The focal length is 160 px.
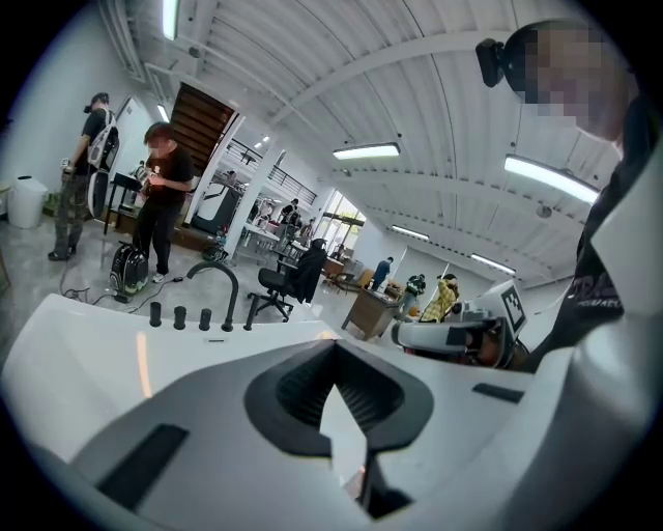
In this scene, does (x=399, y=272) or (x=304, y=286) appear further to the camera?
(x=399, y=272)

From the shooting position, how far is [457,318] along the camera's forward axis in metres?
0.182

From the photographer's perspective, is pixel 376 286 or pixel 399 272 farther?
pixel 399 272

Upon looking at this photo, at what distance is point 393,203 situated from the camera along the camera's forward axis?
3.587 m

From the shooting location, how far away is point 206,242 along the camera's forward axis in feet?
7.255

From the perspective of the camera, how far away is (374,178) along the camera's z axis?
266.4cm

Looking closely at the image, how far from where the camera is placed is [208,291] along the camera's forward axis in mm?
1492

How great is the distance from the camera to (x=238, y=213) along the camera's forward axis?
2.465 metres

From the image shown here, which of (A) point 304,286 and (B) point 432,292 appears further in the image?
(B) point 432,292

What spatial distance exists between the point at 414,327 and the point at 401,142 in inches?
94.45

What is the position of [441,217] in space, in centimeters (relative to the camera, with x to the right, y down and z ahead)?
(239.7, -99.8, 289.9)

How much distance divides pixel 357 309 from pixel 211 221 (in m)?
2.991

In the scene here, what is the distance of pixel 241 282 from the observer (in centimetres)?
207.5

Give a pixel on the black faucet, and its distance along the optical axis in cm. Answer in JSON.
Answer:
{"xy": [234, 288], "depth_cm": 53.9}

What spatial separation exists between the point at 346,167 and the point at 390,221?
2227 millimetres

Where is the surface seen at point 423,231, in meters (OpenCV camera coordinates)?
(2.645, -0.906, 4.068)

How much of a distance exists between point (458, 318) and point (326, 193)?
16.841 feet

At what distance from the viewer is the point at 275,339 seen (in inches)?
28.34
